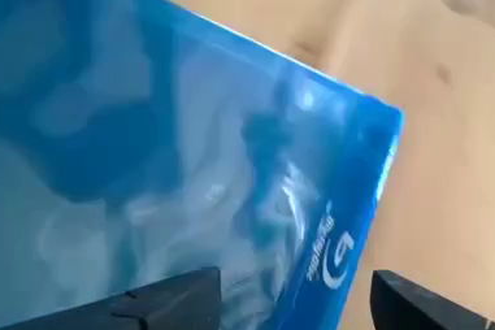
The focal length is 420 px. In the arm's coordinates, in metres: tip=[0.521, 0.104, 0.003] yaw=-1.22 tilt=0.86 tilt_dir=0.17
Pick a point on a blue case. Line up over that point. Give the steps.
Blue case: pixel (92, 150)
Where the gripper would land: (289, 298)
Offset right in the picture ≈ -0.060 m
Offset up in the picture ≈ 0.039 m
Picture right, in the arm's axes = (cos(yaw), sin(yaw)) = (cos(-1.22), sin(-1.22)) = (0.344, -0.939)
Picture up, in the arm's axes = (-sin(yaw), cos(yaw)) = (0.939, 0.344)
Move = offset right * picture right + offset up * picture up = -0.060 * (0.344, -0.939) + 0.039 * (0.939, 0.344) = (0.016, 0.070) m
Target = tip + move = (0.521, 0.104) + (0.016, 0.070) = (0.537, 0.174) m
Length of the move = sqrt(0.016^2 + 0.070^2) = 0.072 m
Lined up to begin with (within 0.02 m)? 0.072 >= 0.02, so no
